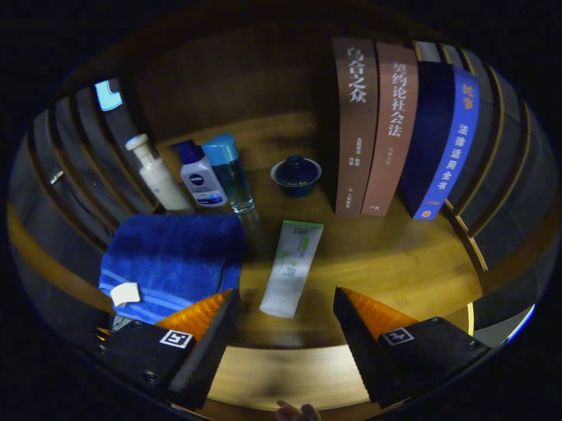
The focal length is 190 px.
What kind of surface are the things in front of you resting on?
A brown wooden surface.
Do you think the slim cream-white bottle seen at (157,175) or the wooden desk seen at (407,257) is closer to the camera?
The wooden desk
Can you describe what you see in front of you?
I see a wooden surface with a row of thick upright books on the right and a few bottles on the left, near a folded blue towel. A small dark lidded bowl sits towards the back, and a pale tube with some green on it lies in the middle. My two gripper fingers, black and orange with square markers, reach in from the bottom.
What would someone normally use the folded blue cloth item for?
It looks like a towel, which is used for drying hands, the body or other wet things.
